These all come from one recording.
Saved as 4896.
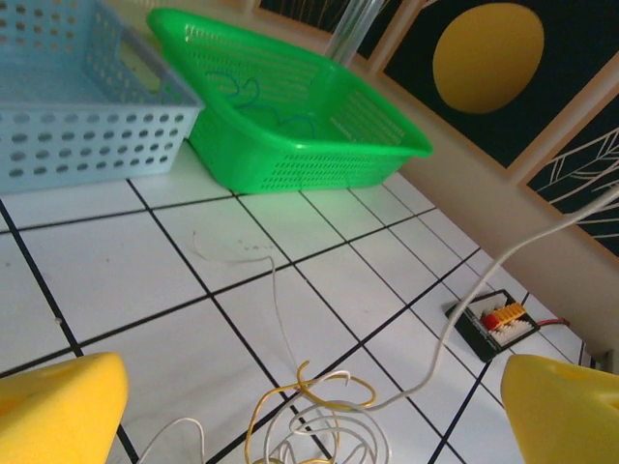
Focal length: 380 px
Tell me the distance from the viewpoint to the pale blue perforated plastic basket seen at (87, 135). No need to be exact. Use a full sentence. The distance from the camera to the pale blue perforated plastic basket seen at (87, 135) comes out to 28 centimetres.
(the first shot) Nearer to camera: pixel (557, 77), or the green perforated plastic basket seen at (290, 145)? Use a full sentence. Depth-wise, of pixel (557, 77) and the green perforated plastic basket seen at (290, 145), the nearer is the green perforated plastic basket seen at (290, 145).
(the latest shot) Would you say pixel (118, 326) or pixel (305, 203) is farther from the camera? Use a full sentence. Of pixel (118, 326) and pixel (305, 203), the one farther from the camera is pixel (305, 203).
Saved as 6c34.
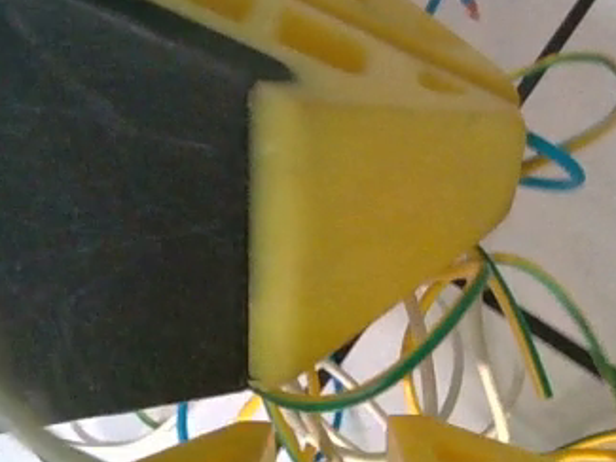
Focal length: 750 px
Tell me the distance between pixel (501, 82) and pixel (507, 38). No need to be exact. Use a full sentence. The distance of pixel (501, 82) from pixel (507, 38) is about 10 centimetres.
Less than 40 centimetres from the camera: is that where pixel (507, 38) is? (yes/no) Yes.
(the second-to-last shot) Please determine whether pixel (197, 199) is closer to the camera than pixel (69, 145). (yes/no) No.
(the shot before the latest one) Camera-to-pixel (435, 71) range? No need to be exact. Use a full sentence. The depth of pixel (435, 71) is 71 centimetres.
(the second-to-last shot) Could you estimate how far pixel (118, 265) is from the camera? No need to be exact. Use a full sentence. Seen from the camera, pixel (118, 265) lies at a depth of 28 centimetres.
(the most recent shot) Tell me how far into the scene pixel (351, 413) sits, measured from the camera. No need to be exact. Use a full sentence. From the lens, pixel (351, 413) is about 17 centimetres away.
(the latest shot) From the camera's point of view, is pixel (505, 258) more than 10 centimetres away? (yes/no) Yes.
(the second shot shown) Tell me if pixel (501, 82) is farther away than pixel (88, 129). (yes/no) Yes.
